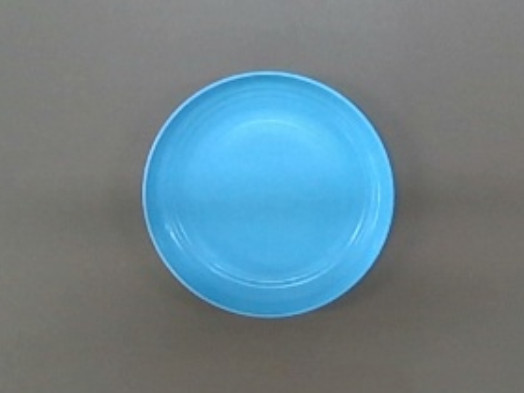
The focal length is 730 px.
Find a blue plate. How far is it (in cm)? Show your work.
Position in the image: (268, 195)
Opposite edges: (180, 106), (356, 282)
Size in the image = √((356 - 180)² + (282 - 106)²) = 249 px
Real size ≈ 19.7 cm
Distance from the camera = focal length × real size / size in the image = 730 × 19.7 / 249 = 57.8 cm
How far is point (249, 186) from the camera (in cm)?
58.9
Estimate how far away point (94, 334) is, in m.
0.613
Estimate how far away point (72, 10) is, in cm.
57.3
